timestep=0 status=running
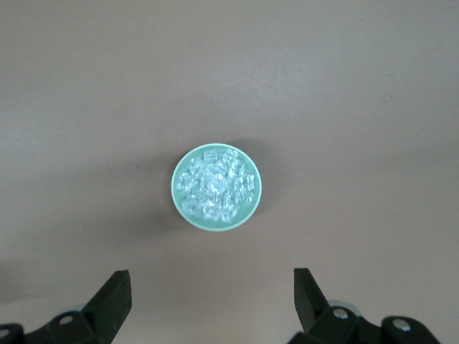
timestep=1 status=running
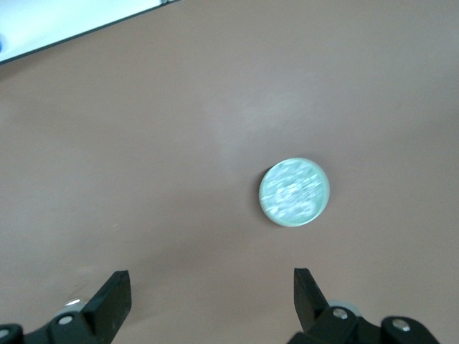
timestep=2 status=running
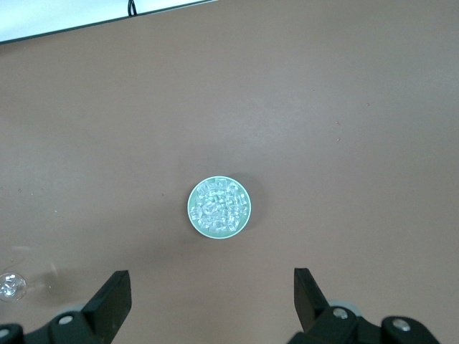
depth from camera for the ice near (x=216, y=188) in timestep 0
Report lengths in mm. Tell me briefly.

428 mm, roughly.

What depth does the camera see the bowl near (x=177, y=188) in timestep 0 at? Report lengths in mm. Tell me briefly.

About 423 mm.

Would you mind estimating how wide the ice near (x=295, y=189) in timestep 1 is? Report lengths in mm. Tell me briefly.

Approximately 145 mm.

